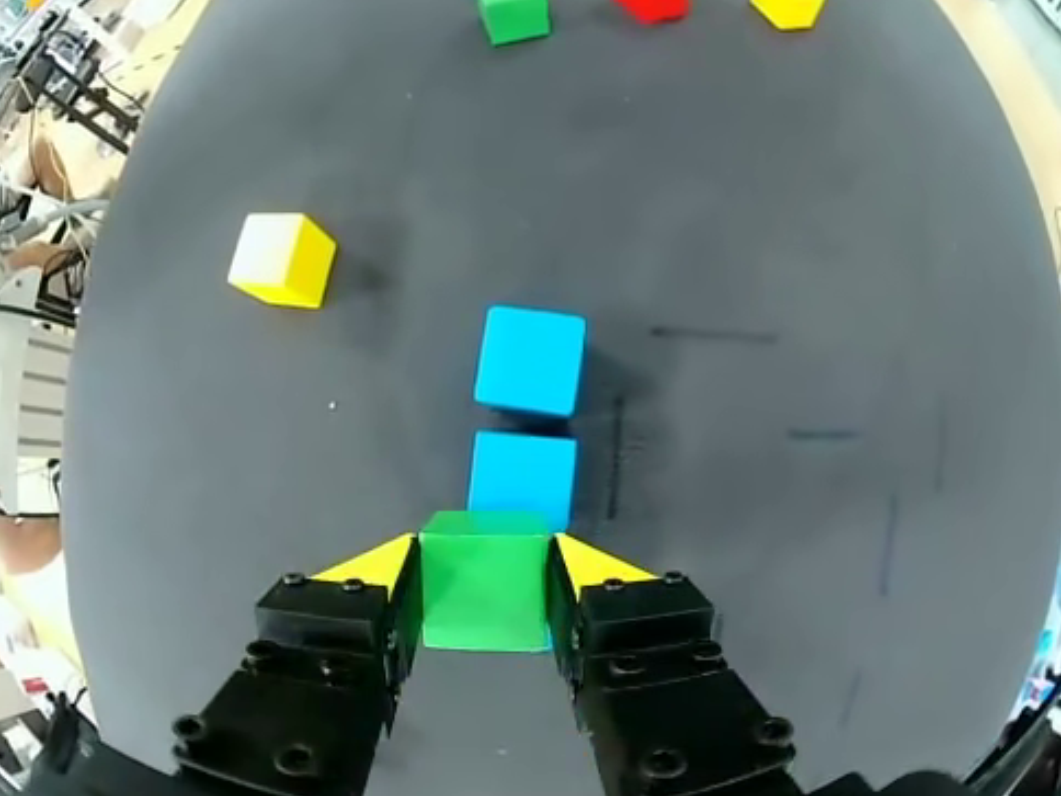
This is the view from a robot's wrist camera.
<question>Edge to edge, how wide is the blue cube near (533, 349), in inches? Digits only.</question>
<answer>1.2</answer>
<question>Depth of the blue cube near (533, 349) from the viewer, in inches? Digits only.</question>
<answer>5.5</answer>
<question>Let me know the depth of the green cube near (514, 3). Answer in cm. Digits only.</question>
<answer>16.8</answer>
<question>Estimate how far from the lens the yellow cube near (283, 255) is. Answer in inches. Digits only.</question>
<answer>6.2</answer>
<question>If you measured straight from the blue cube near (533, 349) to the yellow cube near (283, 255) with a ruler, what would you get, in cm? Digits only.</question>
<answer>10.0</answer>
